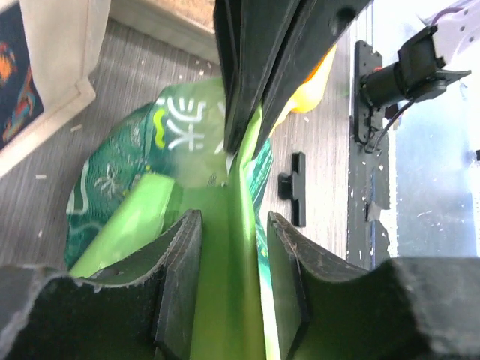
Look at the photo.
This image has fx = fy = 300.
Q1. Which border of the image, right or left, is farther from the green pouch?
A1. right

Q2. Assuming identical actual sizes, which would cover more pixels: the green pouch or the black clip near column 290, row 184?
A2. the green pouch

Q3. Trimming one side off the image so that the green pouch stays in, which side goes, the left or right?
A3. right

